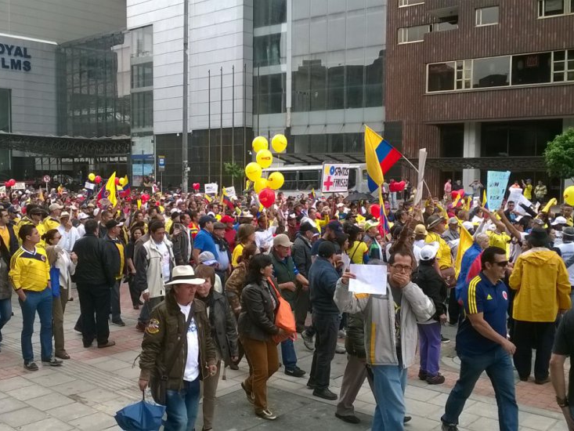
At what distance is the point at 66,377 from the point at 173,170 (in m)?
50.2

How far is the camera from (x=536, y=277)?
733cm

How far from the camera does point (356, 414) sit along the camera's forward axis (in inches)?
258

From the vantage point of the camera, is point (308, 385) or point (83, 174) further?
point (83, 174)

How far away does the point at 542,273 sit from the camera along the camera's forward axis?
7.27 meters

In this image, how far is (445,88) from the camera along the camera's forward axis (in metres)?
39.0

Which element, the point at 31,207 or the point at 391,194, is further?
the point at 391,194

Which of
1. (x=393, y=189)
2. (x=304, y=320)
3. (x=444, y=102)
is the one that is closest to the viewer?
(x=304, y=320)

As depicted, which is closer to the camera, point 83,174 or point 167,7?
point 167,7

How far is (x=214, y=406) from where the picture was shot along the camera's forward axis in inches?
236

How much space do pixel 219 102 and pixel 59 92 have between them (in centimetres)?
3251

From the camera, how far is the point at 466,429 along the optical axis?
620 cm

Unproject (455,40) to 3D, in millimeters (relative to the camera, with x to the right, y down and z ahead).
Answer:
(10028, -10452, 38102)

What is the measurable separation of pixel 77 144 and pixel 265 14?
24496 millimetres

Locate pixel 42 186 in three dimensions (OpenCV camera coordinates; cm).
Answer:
(-2471, -289, 6219)

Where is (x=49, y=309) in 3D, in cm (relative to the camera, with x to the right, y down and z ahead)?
(-303, 121, 786)

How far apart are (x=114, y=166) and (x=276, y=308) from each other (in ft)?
214

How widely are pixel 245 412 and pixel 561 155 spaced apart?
28939 millimetres

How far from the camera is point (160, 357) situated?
4695mm

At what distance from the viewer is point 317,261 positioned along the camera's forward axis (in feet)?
22.8

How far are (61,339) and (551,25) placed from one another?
34252mm

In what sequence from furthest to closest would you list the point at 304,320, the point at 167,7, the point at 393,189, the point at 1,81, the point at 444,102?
the point at 1,81
the point at 167,7
the point at 444,102
the point at 393,189
the point at 304,320

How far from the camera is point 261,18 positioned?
5268 cm
